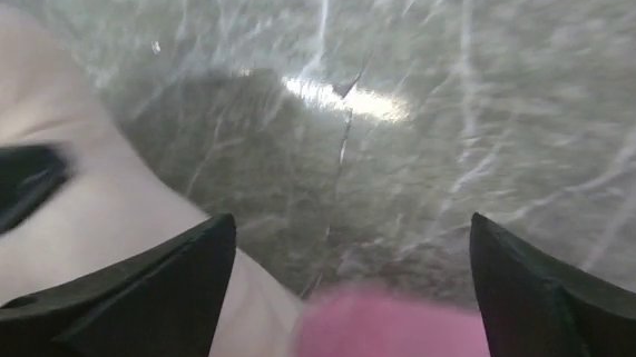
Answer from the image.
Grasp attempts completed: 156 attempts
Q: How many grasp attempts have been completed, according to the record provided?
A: The record states that 156 attempts have been completed.
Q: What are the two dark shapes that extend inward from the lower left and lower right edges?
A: They appear to be the fingers of the gripper.
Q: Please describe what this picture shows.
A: The picture shows a blurry close view of a grey-green marbled surface with pale veins, with a large off-white object at the left, a pink object at the bottom and two dark gripper fingers at the lower edges.
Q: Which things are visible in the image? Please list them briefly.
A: Marbled surface, off-white object, pink object, dark gripper fingers
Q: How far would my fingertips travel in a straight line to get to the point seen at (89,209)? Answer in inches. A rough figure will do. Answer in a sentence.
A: The distance from the fingertips to the point seen at (89,209) is 4 in.
